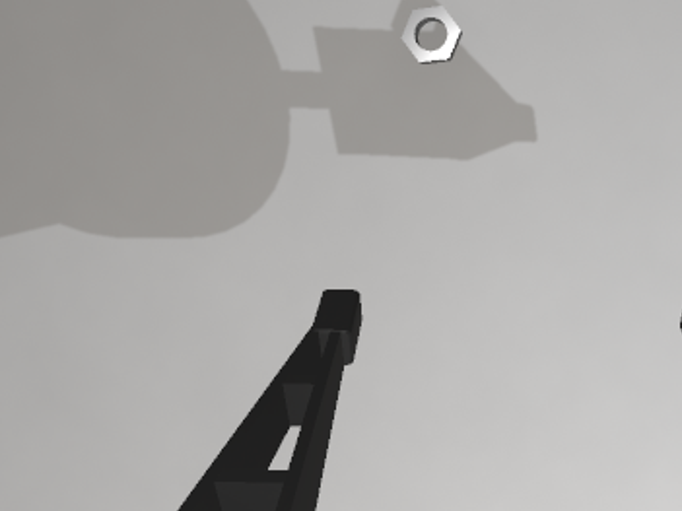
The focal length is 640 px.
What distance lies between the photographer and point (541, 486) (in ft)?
0.854

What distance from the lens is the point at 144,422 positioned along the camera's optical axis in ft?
0.977

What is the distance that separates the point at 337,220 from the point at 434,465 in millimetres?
107

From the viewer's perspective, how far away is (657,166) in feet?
0.728

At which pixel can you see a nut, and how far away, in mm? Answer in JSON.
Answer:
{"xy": [424, 18], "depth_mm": 223}

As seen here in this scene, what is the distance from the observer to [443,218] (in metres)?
0.247

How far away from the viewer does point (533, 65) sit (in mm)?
226

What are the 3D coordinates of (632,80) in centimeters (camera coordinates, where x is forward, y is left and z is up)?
(21.8, -10.8, 6.5)

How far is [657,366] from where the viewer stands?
0.781 feet

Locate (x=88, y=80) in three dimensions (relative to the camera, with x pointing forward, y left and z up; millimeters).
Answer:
(272, 101, 72)

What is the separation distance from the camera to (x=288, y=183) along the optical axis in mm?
260

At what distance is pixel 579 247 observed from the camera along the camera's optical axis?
23.6 cm
